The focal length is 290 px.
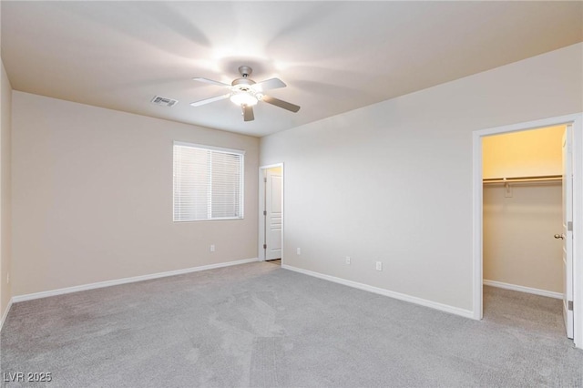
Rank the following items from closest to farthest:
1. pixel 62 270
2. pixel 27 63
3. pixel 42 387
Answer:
pixel 42 387 → pixel 27 63 → pixel 62 270

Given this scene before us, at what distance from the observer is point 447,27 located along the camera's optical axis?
234 cm

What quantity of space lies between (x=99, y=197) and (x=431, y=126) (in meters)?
4.76

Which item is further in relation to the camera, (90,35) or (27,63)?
(27,63)

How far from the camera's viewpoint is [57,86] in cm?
351

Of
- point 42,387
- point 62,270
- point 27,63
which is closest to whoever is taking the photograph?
point 42,387

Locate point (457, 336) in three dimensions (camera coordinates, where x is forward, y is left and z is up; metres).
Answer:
(2.74, -1.58, -1.35)

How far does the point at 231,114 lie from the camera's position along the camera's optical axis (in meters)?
4.57

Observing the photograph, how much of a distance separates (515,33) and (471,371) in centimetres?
274

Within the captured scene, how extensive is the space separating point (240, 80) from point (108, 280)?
3.62 m

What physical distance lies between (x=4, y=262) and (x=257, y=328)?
2903 mm

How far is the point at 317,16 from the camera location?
2201 mm

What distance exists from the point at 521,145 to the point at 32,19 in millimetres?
5771

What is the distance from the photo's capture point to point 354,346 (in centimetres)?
254

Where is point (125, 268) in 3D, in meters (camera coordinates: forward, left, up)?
(4.52, 2.61, -1.16)

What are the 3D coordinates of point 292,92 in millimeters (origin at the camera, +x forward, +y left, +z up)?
(3686, -17, 1298)

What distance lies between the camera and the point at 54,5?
6.83 feet

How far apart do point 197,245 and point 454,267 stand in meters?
4.15

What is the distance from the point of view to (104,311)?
336cm

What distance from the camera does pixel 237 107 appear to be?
4250mm

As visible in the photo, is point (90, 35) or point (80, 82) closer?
point (90, 35)

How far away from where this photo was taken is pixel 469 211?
10.6 feet

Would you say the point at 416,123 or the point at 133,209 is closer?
the point at 416,123
